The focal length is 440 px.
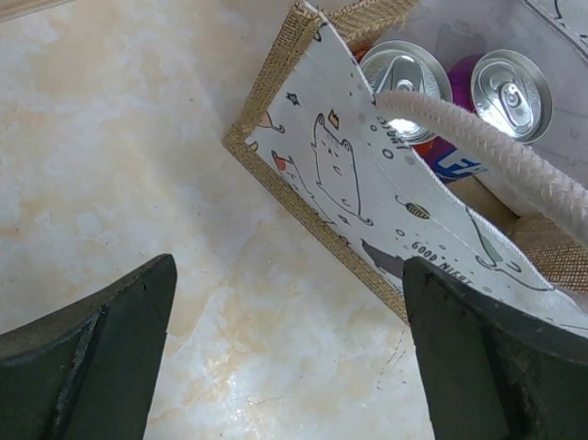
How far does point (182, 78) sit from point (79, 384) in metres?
0.26

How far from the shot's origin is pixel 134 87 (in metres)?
0.29

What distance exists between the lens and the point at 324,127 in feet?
0.65

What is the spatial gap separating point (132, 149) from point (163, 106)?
0.04 meters

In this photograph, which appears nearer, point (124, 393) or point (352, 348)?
point (124, 393)

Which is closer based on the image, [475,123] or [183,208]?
[475,123]

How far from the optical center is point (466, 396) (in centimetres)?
9.7

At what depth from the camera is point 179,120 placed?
295 millimetres

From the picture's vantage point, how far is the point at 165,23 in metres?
0.30

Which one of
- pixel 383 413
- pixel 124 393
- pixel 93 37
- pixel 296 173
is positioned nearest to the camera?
pixel 124 393

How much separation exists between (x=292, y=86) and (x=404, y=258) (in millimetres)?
103

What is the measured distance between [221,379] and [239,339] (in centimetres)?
2.7

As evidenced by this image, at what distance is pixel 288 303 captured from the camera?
0.988 ft

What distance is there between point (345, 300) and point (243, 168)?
11.8cm

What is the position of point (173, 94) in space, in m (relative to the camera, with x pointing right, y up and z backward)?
(-0.083, 0.087, -0.296)

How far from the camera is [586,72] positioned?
24.1 cm

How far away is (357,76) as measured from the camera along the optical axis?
0.16 metres

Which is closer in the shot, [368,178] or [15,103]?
[368,178]

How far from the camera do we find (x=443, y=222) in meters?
0.18

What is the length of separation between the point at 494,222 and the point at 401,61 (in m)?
0.19

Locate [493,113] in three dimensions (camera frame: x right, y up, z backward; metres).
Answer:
(0.105, 0.057, -0.229)

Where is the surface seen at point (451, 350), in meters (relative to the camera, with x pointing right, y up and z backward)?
(0.038, -0.031, -0.105)

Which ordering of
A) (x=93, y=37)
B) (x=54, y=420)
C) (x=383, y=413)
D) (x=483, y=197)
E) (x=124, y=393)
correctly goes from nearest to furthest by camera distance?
(x=54, y=420) < (x=124, y=393) < (x=93, y=37) < (x=383, y=413) < (x=483, y=197)
